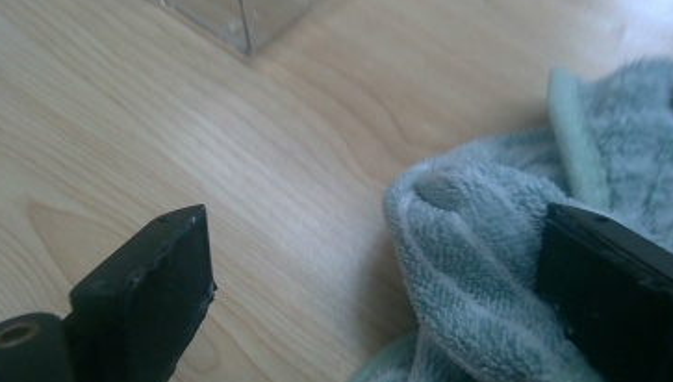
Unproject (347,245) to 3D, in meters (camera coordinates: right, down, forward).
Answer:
(0.004, 0.022, 0.158)

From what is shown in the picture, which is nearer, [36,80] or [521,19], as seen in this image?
[36,80]

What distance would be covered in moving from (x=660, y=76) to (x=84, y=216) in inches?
8.27

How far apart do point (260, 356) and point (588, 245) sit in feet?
0.355

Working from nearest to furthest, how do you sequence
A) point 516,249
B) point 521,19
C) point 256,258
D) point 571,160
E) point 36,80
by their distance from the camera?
point 516,249 < point 571,160 < point 256,258 < point 36,80 < point 521,19

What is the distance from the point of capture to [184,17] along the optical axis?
214 millimetres

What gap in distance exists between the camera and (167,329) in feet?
0.245

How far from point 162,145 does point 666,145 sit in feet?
0.600

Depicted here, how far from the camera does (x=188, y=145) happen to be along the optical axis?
178 mm

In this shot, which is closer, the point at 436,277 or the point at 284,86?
the point at 436,277

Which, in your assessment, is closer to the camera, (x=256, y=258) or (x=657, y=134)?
(x=657, y=134)

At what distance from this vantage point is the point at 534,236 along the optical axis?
9.1 cm

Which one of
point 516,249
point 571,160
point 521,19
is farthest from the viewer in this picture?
point 521,19

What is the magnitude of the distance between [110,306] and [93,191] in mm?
124

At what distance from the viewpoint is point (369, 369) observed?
136 millimetres

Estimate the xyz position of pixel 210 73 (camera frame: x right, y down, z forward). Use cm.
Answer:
(-6.1, -5.7, 19.7)

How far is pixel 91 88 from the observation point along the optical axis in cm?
19.1

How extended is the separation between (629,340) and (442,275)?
0.038m

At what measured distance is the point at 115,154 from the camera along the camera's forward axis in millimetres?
175

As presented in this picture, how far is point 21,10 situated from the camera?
21.3 cm

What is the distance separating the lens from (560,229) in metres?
0.084

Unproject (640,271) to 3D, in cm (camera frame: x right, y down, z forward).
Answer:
(5.1, 1.4, 6.6)

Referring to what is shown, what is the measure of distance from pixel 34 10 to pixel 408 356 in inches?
9.85
